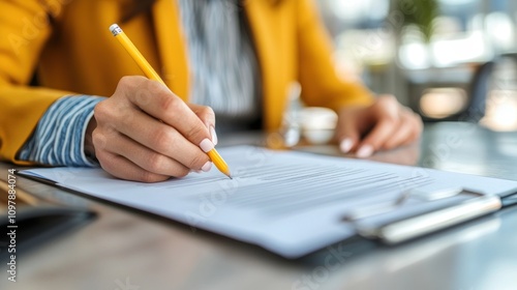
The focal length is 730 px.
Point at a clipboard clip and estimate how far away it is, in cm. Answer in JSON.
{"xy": [431, 220], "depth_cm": 47.3}
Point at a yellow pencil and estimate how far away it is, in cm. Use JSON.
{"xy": [157, 78], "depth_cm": 60.6}
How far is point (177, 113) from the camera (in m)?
0.581
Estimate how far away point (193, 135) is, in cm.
58.8
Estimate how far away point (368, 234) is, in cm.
44.8
